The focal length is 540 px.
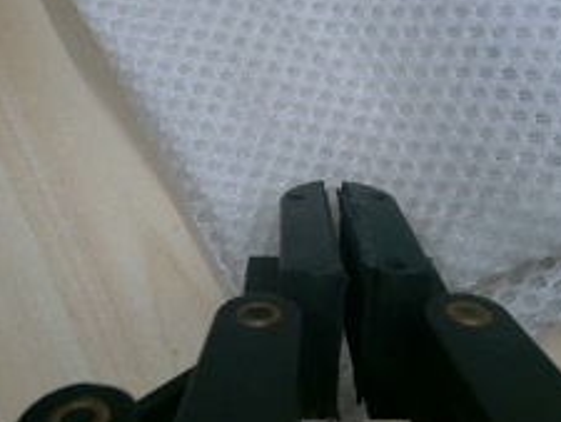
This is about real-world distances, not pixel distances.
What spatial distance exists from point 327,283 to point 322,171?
40 mm

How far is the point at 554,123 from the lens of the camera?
10.1cm

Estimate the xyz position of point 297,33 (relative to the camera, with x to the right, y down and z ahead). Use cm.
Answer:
(0.4, -3.7, 11.2)

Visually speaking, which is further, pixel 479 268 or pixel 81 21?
pixel 81 21

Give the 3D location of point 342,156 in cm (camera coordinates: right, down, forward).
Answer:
(1.2, -1.1, 10.6)

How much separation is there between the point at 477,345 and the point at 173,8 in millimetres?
94

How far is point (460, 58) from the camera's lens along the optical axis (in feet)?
0.35

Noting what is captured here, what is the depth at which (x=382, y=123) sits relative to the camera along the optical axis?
10.7cm

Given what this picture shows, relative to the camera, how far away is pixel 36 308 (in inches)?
4.62

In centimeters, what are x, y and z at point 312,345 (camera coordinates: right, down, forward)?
(0.4, 1.7, 7.0)

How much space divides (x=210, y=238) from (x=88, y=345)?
0.115ft

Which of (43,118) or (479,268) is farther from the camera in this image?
(43,118)

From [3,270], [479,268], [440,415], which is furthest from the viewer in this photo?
[3,270]

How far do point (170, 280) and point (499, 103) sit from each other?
0.08m

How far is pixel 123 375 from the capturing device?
4.47 inches

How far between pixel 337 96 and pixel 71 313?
0.239ft

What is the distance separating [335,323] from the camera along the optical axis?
7.0 cm

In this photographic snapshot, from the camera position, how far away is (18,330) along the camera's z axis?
117mm

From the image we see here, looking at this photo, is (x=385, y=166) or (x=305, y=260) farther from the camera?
(x=385, y=166)

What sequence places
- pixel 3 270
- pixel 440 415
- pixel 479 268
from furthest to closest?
pixel 3 270 → pixel 479 268 → pixel 440 415

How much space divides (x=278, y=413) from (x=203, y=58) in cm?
8.1

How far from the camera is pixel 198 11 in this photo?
116mm

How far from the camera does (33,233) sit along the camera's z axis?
121 millimetres
